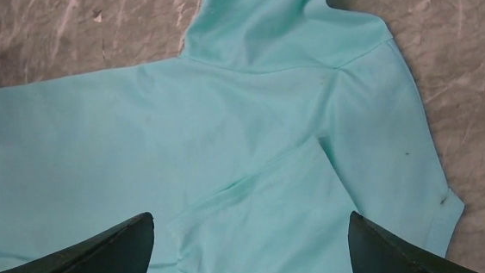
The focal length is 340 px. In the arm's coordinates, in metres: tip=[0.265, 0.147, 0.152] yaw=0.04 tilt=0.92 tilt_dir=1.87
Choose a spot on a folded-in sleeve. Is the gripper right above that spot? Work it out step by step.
Folded-in sleeve: at (263, 226)
Where the gripper would land: (312, 202)
Offset right in the image ≈ -0.043 m
Offset up in the image ≈ -0.020 m
Image right, in the arm's axes = (cos(yaw), sin(yaw)) = (cos(0.04), sin(0.04)) = (0.999, 0.040)
Image up, in the arm's axes = (-sin(yaw), cos(yaw)) = (-0.040, 0.999)
Move = offset right × image right + offset up × image up = -0.043 × (0.999, 0.040) + (-0.020) × (-0.040, 0.999) = (-0.042, -0.022) m
New position = tip + move = (0.265, 0.147) + (-0.042, -0.022) = (0.223, 0.125) m
Length of the move = √((-0.042)² + (-0.022)²) = 0.047 m
Lined up (within 0.02 m)? 0.047 ≥ 0.02, so no
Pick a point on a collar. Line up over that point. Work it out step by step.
Collar: at (263, 19)
Where the gripper would land: (312, 202)
Offset right in the image ≈ -0.041 m
Offset up in the image ≈ 0.159 m
Image right, in the arm's axes = (cos(yaw), sin(yaw)) = (cos(0.04), sin(0.04)) = (0.999, 0.040)
Image up, in the arm's axes = (-sin(yaw), cos(yaw)) = (-0.040, 0.999)
Move = offset right × image right + offset up × image up = -0.041 × (0.999, 0.040) + 0.159 × (-0.040, 0.999) = (-0.047, 0.157) m
New position = tip + move = (0.265, 0.147) + (-0.047, 0.157) = (0.218, 0.304) m
Length of the move = √((-0.047)² + 0.157²) = 0.164 m
Lined up before moving (within 0.02 m)? 0.164 ≥ 0.02, so no
